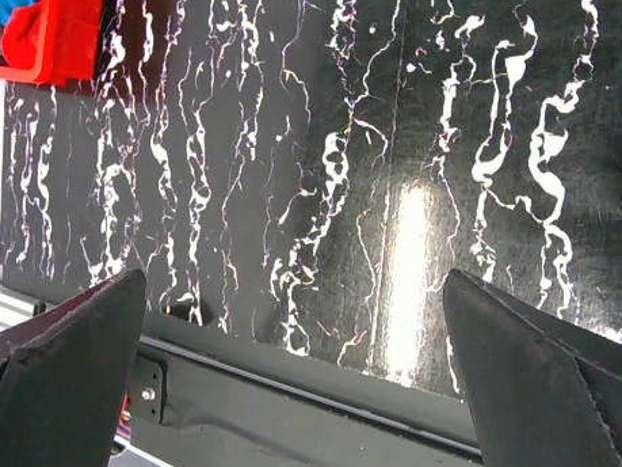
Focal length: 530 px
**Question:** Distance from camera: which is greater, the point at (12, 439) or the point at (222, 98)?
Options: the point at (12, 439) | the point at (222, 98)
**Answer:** the point at (222, 98)

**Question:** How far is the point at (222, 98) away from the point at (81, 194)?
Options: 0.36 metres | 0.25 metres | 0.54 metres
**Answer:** 0.25 metres

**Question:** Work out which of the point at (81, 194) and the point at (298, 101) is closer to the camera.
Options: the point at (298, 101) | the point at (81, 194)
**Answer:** the point at (298, 101)

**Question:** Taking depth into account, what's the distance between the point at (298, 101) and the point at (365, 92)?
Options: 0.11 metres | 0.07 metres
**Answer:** 0.07 metres

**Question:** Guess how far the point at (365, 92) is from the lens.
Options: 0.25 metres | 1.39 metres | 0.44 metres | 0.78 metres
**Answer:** 0.44 metres

